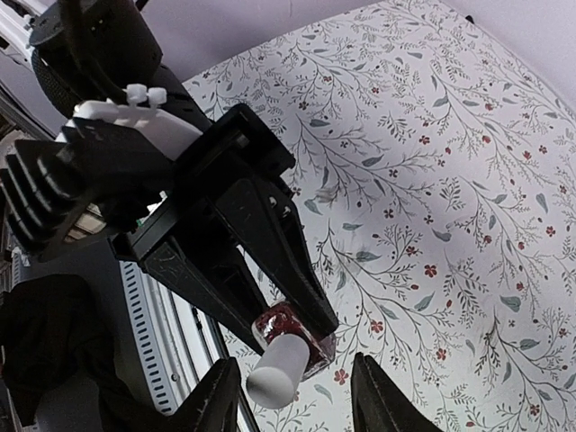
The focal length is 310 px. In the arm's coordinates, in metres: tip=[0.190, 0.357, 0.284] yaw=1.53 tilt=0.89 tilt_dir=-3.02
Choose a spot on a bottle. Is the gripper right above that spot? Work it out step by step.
Bottle: pixel (294, 355)
Going straight down, the gripper lands at: (293, 371)
Error right in the picture ≈ 0.001 m
Error up in the picture ≈ 0.005 m
Picture right, in the arm's axes = (cos(yaw), sin(yaw)) = (cos(1.53), sin(1.53)) = (0.041, 0.999)
Picture up, in the arm's axes = (-sin(yaw), cos(yaw)) = (-0.999, 0.041)
Move = error right · picture right + error up · picture up = 0.001 · (0.041, 0.999) + 0.005 · (-0.999, 0.041) = (-0.005, 0.001) m
Goal = tip + move = (0.190, 0.357) + (-0.005, 0.001) = (0.185, 0.358) m
Distance to move = √((-0.005)² + 0.001²) = 0.005 m
Lined up (within 0.02 m)? 0.005 < 0.02, so yes
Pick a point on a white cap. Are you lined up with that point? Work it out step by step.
White cap: pixel (274, 378)
Going straight down, the gripper lands at: (293, 371)
Error right in the picture ≈ -0.003 m
Error up in the picture ≈ -0.001 m
Picture right, in the arm's axes = (cos(yaw), sin(yaw)) = (cos(1.53), sin(1.53)) = (0.041, 0.999)
Picture up, in the arm's axes = (-sin(yaw), cos(yaw)) = (-0.999, 0.041)
Move = error right · picture right + error up · picture up = -0.003 · (0.041, 0.999) + (-0.001) · (-0.999, 0.041) = (0.001, -0.003) m
Goal = tip + move = (0.190, 0.357) + (0.001, -0.003) = (0.191, 0.354) m
Distance to move = √(0.001² + (-0.003)²) = 0.003 m
Lined up (within 0.02 m)? 0.003 < 0.02, so yes
